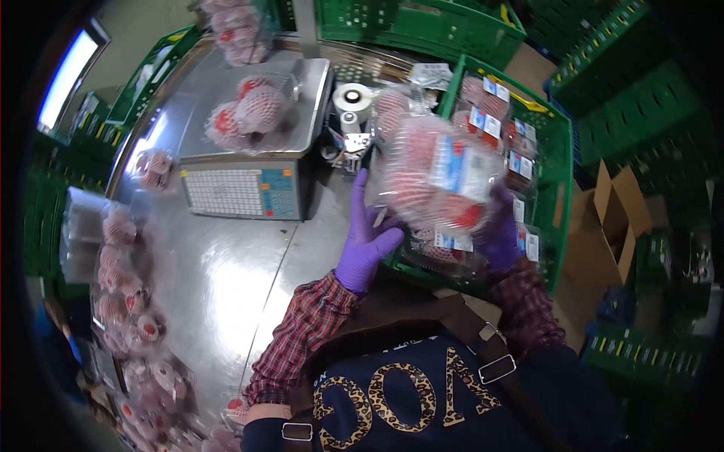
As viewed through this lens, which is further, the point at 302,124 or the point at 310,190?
the point at 310,190

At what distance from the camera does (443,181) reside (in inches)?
9.56

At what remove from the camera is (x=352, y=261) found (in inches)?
10.50

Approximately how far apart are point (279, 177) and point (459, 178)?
0.342 meters

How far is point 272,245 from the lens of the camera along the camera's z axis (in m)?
0.516

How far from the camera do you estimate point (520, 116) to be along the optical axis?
576 millimetres

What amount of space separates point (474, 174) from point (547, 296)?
0.245m

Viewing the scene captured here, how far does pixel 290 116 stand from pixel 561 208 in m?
0.662

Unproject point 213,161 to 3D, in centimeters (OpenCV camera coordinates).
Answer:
(-34.7, -14.7, 38.4)

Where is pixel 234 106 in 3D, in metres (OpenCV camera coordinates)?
(-0.238, -0.207, 0.292)

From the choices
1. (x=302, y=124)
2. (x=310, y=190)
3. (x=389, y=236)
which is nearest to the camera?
(x=389, y=236)

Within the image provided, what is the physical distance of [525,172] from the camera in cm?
56.1

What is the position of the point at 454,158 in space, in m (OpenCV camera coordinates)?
(0.087, -0.081, 0.244)

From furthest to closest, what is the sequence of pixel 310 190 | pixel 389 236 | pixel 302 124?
pixel 310 190 > pixel 302 124 > pixel 389 236

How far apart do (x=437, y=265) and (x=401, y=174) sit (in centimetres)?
26.8

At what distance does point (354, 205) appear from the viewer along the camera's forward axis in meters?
0.290

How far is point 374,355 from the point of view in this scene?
0.229 meters

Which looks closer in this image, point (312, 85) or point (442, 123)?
point (442, 123)

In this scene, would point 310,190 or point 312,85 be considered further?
point 310,190

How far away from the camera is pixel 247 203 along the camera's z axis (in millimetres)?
455

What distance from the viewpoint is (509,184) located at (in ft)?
1.993

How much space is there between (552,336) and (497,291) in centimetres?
12.1

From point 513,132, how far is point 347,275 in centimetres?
65.9
